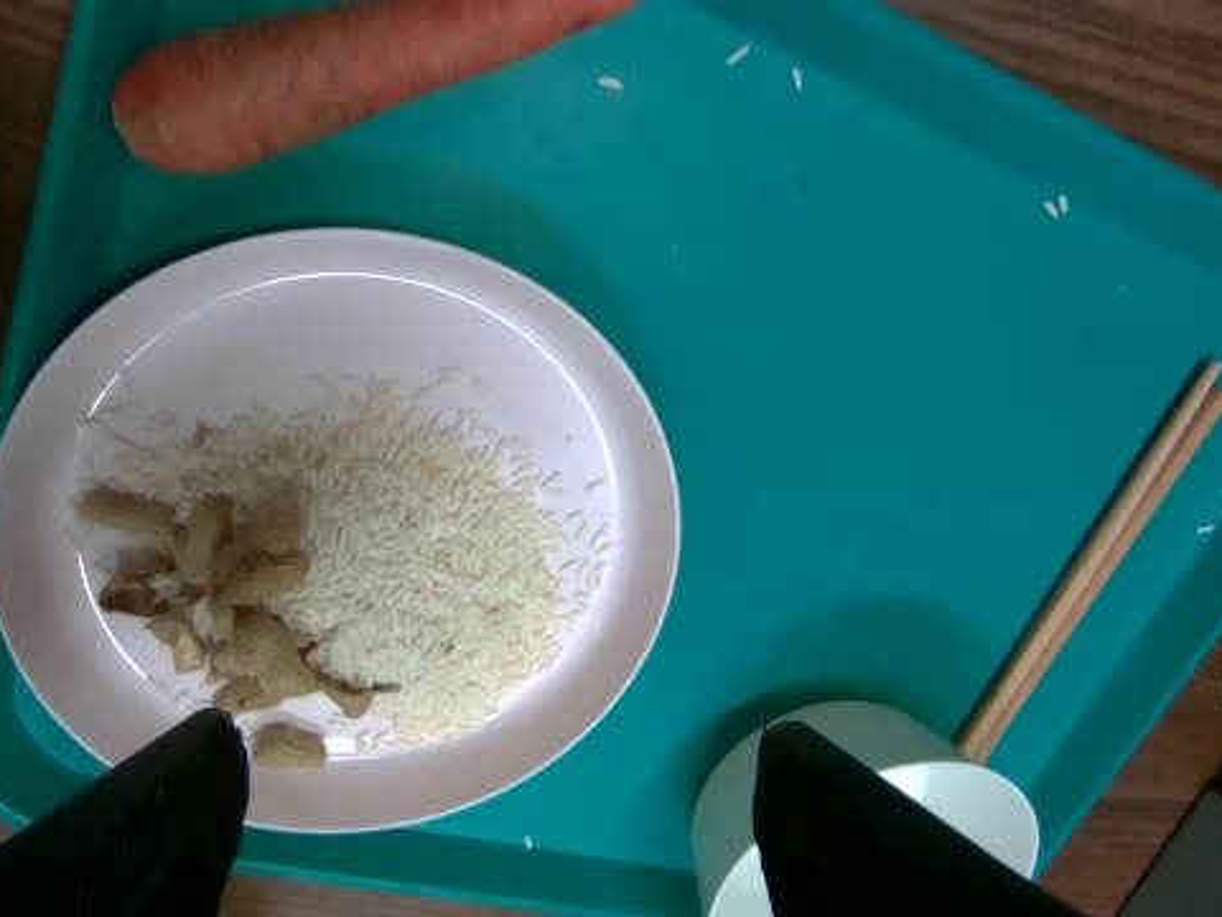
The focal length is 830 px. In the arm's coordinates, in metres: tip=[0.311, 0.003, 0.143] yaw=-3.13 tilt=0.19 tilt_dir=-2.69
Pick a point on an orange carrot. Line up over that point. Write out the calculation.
Orange carrot: at (243, 90)
Spot straight below the gripper: (409, 395)
Error right in the picture ~ -0.034 m
Error up in the picture ~ 0.075 m
Picture right, in the arm's axes = (cos(yaw), sin(yaw)) = (cos(-3.13), sin(-3.13)) = (-1.000, -0.012)
Picture up, in the arm's axes = (-sin(yaw), cos(yaw)) = (0.012, -1.000)
Move = error right * picture right + error up * picture up = -0.034 * (-1.000, -0.012) + 0.075 * (0.012, -1.000) = (0.035, -0.075) m
Target = tip + move = (0.311, 0.003) + (0.035, -0.075) = (0.346, -0.072) m
Length of the move = sqrt(0.035**2 + (-0.075)**2) = 0.083 m
Lined up before moving (within 0.02 m)? 0.083 >= 0.02, so no
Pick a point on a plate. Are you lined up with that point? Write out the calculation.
Plate: at (294, 314)
Spot straight below the gripper: (409, 395)
Error right in the picture ~ -0.030 m
Error up in the picture ~ 0.023 m
Picture right, in the arm's axes = (cos(yaw), sin(yaw)) = (cos(-3.13), sin(-3.13)) = (-1.000, -0.012)
Picture up, in the arm's axes = (-sin(yaw), cos(yaw)) = (0.012, -1.000)
Move = error right * picture right + error up * picture up = -0.030 * (-1.000, -0.012) + 0.023 * (0.012, -1.000) = (0.030, -0.023) m
Target = tip + move = (0.311, 0.003) + (0.030, -0.023) = (0.341, -0.020) m
Length of the move = sqrt(0.030**2 + (-0.023)**2) = 0.038 m
Lined up (within 0.02 m)? 0.038 >= 0.02, so no
